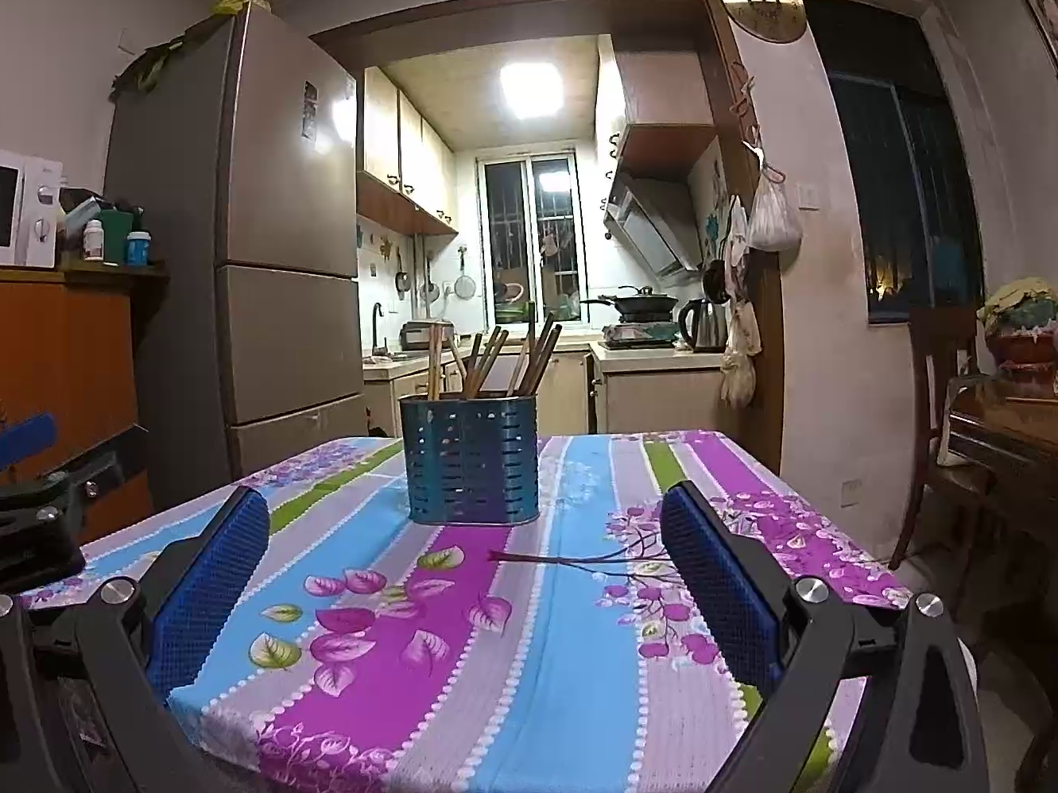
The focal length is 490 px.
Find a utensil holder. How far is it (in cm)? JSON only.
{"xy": [470, 454], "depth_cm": 51.0}
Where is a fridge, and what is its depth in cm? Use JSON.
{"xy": [232, 145], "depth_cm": 96.5}
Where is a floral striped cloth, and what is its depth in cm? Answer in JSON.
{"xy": [400, 669], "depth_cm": 26.2}
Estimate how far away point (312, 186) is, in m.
1.262
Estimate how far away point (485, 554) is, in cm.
43.5
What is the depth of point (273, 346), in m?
1.102
